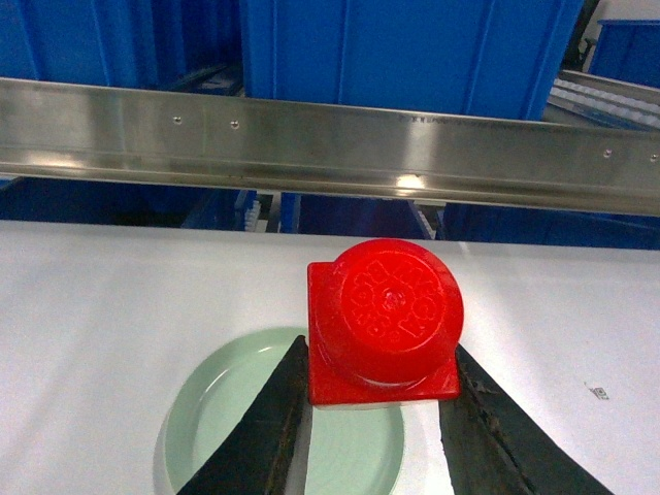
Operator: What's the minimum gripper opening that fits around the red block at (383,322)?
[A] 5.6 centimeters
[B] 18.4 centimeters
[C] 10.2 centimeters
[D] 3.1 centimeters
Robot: [D] 3.1 centimeters
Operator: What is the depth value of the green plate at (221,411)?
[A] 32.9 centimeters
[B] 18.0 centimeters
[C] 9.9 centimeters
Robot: [A] 32.9 centimeters
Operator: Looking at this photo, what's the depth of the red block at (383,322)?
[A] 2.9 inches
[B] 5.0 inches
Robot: [A] 2.9 inches
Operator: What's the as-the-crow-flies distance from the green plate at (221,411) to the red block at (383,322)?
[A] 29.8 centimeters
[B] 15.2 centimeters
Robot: [A] 29.8 centimeters
